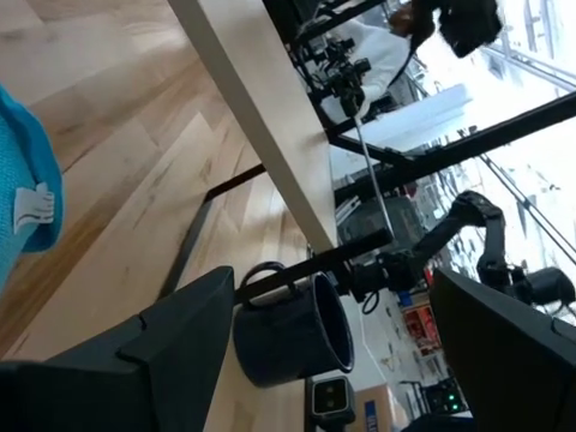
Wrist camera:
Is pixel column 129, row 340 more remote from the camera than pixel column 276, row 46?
No.
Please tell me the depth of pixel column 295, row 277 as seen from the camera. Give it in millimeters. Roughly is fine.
229 mm.
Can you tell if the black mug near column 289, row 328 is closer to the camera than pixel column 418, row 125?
Yes.
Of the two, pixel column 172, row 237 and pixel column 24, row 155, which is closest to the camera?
Pixel column 24, row 155.
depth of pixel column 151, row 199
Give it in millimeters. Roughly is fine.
350 mm.
